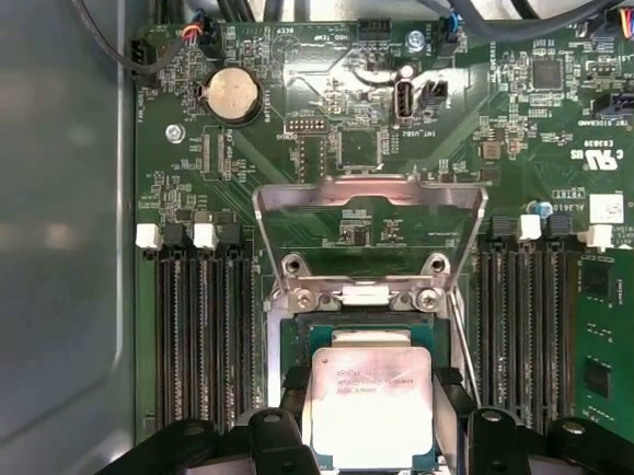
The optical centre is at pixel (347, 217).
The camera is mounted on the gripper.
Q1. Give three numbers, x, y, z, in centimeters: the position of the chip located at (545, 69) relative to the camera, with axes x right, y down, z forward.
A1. (7.7, -5.8, 16.9)

